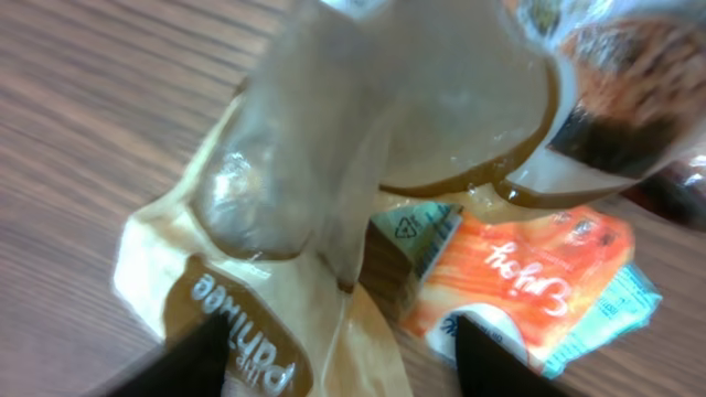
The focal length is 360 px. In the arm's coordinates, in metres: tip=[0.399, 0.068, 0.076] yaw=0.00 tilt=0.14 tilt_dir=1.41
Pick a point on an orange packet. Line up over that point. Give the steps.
Orange packet: at (523, 274)
Going straight down, the gripper lands at: (347, 222)
Offset right in the picture ≈ 0.061 m
Offset up in the picture ≈ -0.001 m
Picture right, in the arm's axes = (cos(yaw), sin(yaw)) = (cos(0.00), sin(0.00)) = (1.000, 0.000)
Picture up, in the arm's axes = (-sin(yaw), cos(yaw)) = (0.000, 1.000)
Move = offset right · picture right + offset up · picture up = 0.061 · (1.000, 0.000) + (-0.001) · (0.000, 1.000) = (0.061, -0.001) m
Goal = tip + move = (0.399, 0.068) + (0.061, -0.001) = (0.460, 0.067) m
Length of the move = √(0.061² + (-0.001)²) = 0.061 m
Already lined up (within 0.02 m)? 0.061 ≥ 0.02, so no
